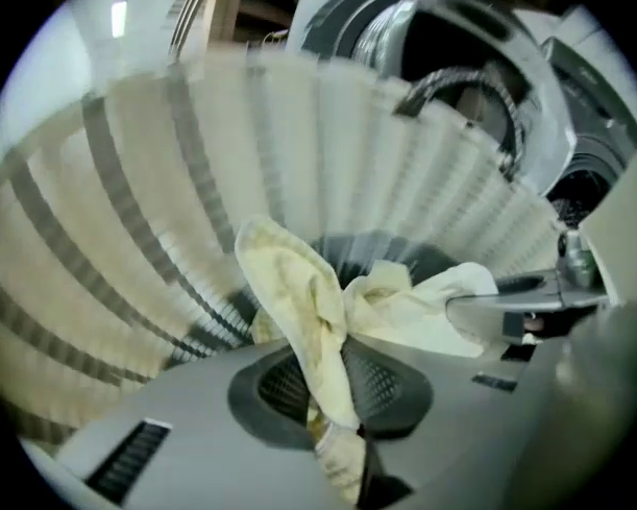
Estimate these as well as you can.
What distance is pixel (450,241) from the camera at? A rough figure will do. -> 16 centimeters.
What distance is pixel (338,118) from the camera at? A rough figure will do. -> 8 centimeters.
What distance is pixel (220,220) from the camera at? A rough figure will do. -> 8 centimeters.
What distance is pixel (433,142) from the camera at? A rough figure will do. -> 10 centimeters.
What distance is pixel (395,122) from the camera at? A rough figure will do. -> 9 centimeters.
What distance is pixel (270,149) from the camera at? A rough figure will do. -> 8 centimeters.
